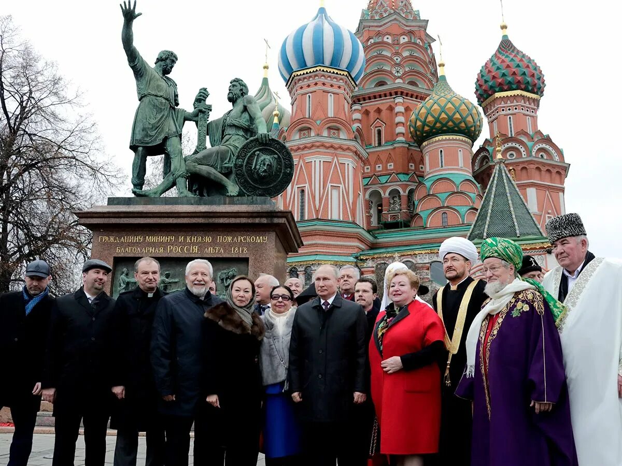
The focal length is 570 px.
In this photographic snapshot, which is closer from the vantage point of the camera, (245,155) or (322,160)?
(245,155)

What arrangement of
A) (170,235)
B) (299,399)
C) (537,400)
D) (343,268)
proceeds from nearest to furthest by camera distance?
1. (537,400)
2. (299,399)
3. (343,268)
4. (170,235)

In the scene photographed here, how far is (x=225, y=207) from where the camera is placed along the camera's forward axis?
746cm

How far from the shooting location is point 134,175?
821cm

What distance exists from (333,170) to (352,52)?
685cm

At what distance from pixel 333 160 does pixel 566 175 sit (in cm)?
1442

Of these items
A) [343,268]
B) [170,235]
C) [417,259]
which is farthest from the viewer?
[417,259]

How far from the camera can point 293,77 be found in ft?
98.0

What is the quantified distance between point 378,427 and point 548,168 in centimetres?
3078

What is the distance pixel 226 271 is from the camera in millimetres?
7266

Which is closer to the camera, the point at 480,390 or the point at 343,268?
the point at 480,390

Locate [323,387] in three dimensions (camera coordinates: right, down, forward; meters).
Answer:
(0.08, 1.05, 3.89)

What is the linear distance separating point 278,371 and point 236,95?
5286 mm

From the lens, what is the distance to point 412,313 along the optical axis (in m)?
3.83

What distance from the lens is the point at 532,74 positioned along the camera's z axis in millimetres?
33625

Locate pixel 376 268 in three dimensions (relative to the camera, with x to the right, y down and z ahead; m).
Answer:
(3.02, 1.65, 26.52)

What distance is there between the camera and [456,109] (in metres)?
29.5

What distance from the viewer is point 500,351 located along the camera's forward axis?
10.8ft

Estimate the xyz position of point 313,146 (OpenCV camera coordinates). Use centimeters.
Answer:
(11, -421, 2783)

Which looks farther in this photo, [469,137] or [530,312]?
[469,137]

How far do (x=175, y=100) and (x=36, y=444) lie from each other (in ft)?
16.2

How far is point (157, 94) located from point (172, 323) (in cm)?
503

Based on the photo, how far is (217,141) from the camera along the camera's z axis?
339 inches
